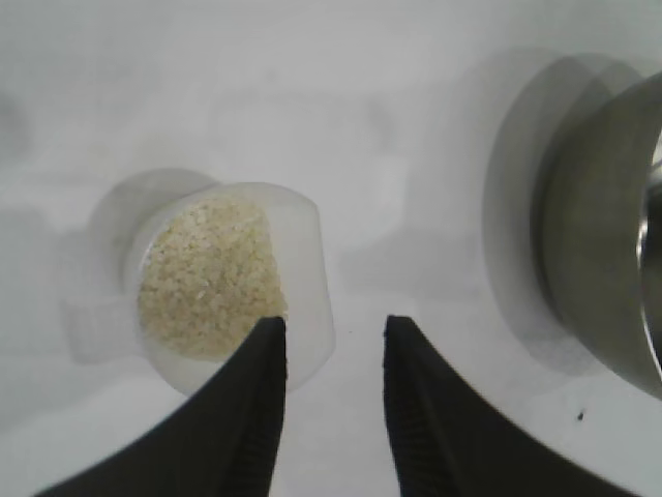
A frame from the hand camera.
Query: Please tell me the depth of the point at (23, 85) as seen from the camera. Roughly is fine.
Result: 21 cm or so.
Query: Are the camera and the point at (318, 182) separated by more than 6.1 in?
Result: yes
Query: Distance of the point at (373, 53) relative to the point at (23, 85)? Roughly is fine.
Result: roughly 17 cm
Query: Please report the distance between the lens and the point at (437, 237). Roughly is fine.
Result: Its depth is about 31 cm.
